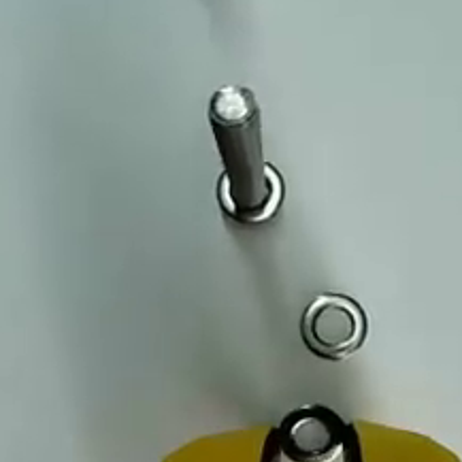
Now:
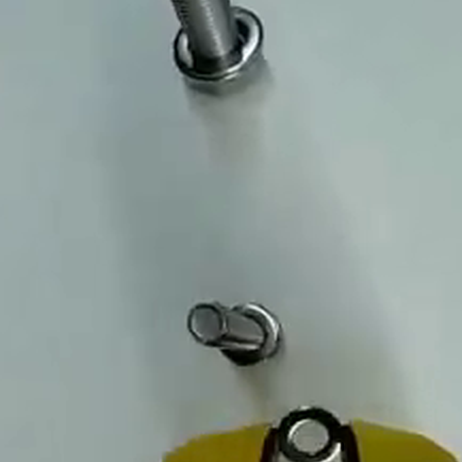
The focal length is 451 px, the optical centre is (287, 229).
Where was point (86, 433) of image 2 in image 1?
[52, 333]
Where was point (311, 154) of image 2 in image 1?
[312, 35]
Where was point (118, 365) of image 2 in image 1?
[94, 248]
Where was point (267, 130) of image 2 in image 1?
[266, 13]
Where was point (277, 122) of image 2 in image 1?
[276, 6]
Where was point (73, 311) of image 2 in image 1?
[45, 193]
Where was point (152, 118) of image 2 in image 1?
[144, 1]
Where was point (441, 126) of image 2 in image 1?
[439, 22]
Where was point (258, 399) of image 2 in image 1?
[257, 279]
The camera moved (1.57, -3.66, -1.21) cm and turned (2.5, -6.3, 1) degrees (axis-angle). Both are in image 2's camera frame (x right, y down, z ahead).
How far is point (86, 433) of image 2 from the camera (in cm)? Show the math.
Match in image 1: (52, 333)
Lens distortion: too large to triangulate
Depth ≈ 14.4 cm
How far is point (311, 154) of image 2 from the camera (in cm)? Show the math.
Match in image 1: (312, 35)
Lens distortion: too large to triangulate
Depth ≈ 16.8 cm
